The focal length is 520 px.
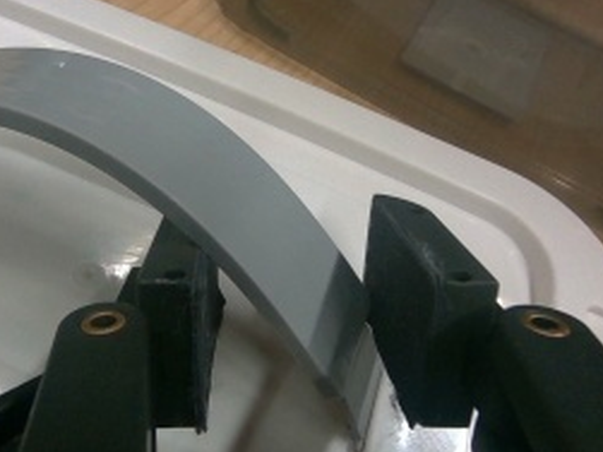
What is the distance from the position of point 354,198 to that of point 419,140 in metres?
0.034

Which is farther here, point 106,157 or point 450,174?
point 450,174

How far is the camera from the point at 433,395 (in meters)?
0.081

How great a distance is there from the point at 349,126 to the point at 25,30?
107 mm

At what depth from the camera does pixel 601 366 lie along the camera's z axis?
0.221 ft

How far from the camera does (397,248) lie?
0.291 feet

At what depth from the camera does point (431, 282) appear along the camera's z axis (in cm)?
7.7

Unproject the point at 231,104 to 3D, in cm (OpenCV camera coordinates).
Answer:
(-2.2, -3.8, 16.1)

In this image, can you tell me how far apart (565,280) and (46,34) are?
167 mm

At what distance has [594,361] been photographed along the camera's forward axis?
68mm

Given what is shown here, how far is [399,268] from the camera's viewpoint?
0.088 m

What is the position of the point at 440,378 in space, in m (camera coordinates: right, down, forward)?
(0.020, 0.023, 0.080)

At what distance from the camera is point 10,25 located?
6.12 inches

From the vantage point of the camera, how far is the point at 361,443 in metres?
0.094

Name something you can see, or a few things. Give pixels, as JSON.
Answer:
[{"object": "grey arched handle", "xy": [97, 123]}]

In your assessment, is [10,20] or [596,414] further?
[10,20]

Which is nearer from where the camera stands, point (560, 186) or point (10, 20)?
point (10, 20)
